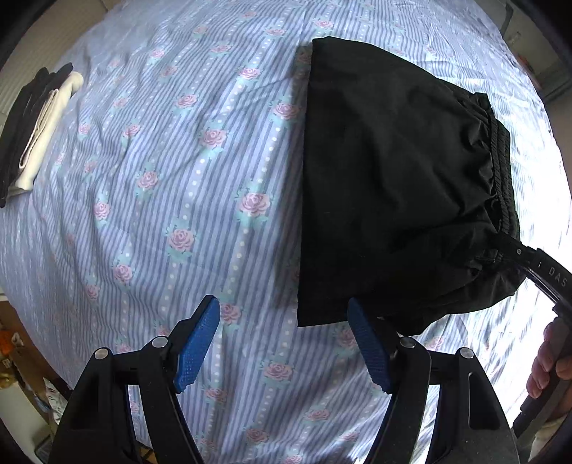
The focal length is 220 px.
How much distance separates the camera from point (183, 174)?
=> 0.163m
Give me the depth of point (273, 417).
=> 0.150m
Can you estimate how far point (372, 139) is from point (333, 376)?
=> 0.196m
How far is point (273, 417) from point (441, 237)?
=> 0.216m
